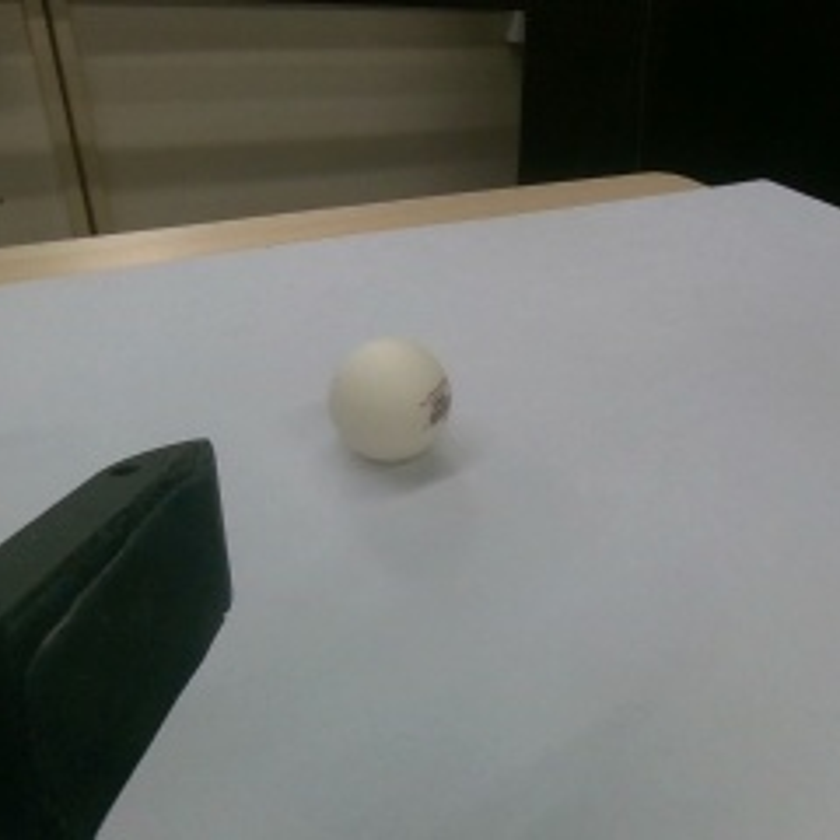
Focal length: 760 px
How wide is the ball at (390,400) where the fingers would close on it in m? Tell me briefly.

0.037 m or so.

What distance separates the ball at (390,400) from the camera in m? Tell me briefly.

0.233 m.

